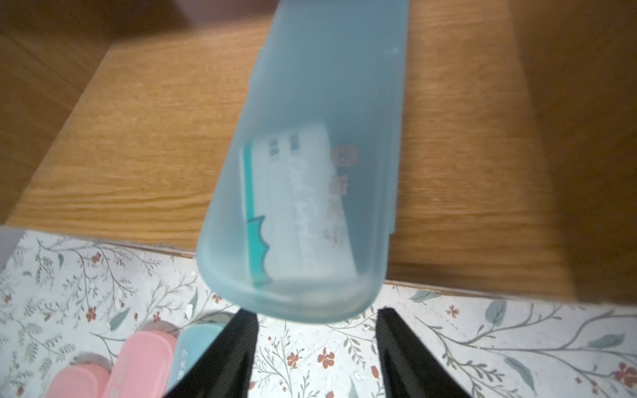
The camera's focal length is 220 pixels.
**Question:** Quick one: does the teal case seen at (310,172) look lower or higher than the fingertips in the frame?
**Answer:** Higher.

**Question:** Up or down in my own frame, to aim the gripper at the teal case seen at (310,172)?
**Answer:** Up.

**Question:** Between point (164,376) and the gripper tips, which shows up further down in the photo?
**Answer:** Point (164,376).

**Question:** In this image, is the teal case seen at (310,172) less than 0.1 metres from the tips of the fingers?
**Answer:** Yes.

